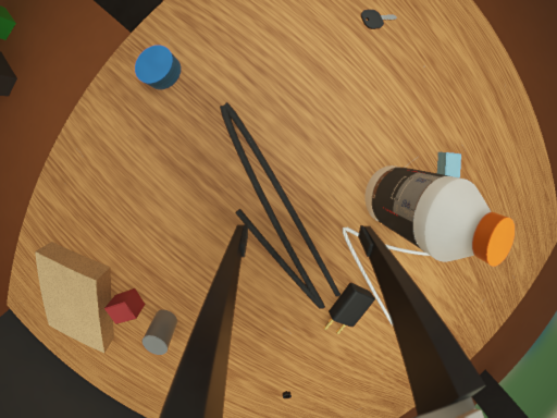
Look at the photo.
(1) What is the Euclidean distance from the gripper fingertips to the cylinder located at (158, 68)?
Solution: The cylinder located at (158, 68) lies roughly 6.9 inches from the fingertips.
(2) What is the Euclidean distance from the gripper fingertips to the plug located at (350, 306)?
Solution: The plug located at (350, 306) lies roughly 5.4 inches from the fingertips.
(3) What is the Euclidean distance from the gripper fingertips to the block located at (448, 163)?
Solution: The block located at (448, 163) lies roughly 7.3 inches from the fingertips.
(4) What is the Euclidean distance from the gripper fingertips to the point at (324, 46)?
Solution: The point at (324, 46) lies roughly 6.9 inches from the fingertips.
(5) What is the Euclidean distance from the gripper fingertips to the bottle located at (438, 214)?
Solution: The bottle located at (438, 214) lies roughly 3.5 inches from the fingertips.
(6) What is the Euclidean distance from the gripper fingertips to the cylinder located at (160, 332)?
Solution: The cylinder located at (160, 332) lies roughly 7.2 inches from the fingertips.
